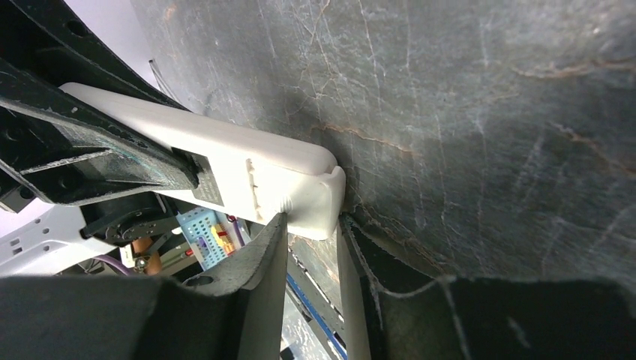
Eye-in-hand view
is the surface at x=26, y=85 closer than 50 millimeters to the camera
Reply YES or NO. NO
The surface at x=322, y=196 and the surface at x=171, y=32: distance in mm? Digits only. 269
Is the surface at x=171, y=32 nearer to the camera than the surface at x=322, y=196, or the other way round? surface at x=322, y=196
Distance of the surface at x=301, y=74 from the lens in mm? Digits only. 125
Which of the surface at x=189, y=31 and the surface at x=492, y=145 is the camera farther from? surface at x=189, y=31
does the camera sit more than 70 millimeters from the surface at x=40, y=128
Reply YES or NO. YES
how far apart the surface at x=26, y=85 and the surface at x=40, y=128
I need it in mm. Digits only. 23
